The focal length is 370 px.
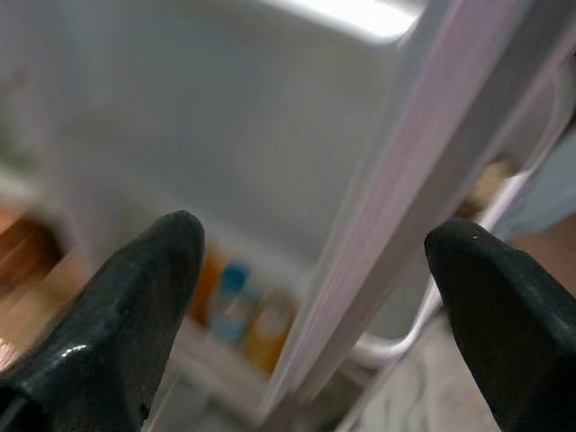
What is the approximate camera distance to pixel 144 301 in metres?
0.067

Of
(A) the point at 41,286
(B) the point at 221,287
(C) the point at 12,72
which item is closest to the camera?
(C) the point at 12,72

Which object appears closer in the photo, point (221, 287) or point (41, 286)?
point (221, 287)

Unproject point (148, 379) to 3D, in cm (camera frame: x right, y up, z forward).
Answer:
(-2.8, -3.4, 7.3)

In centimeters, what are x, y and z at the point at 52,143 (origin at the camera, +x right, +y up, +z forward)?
(-24.3, 7.0, 37.2)

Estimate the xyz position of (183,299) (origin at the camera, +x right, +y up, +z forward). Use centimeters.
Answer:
(-2.6, -2.2, 9.1)

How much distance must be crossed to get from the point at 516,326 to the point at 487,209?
2.027 ft

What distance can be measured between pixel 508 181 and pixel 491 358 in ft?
1.953

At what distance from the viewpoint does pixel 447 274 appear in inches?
3.67

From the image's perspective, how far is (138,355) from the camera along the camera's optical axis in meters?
0.066

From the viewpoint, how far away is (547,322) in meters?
0.061

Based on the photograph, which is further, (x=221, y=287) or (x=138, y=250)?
(x=221, y=287)

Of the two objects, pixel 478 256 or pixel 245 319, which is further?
pixel 245 319

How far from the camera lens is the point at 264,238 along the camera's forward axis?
32.5 centimetres

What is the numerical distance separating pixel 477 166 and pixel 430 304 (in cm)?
39.4

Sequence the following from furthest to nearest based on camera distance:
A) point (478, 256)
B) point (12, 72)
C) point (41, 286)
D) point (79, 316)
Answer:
point (41, 286) > point (12, 72) > point (478, 256) > point (79, 316)

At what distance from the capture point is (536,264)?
7.3 cm

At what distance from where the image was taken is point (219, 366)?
47.7 centimetres

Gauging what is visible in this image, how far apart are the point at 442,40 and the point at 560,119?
1.769ft

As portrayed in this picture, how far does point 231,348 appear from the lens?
479 millimetres

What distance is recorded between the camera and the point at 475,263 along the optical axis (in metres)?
0.080

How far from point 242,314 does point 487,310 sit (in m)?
0.391

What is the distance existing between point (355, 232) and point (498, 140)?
0.084 meters
